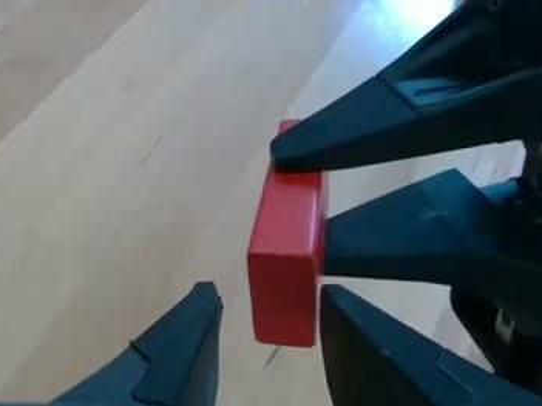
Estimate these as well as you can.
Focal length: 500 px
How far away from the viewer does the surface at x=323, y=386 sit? 15.7 inches.
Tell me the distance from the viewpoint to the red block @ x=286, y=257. 4.3 inches.
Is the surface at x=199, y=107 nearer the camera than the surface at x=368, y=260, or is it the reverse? The surface at x=368, y=260.
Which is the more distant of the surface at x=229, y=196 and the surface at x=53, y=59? The surface at x=229, y=196.
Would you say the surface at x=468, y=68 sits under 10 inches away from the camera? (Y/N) Y.
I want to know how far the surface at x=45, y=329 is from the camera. 11.2 inches.
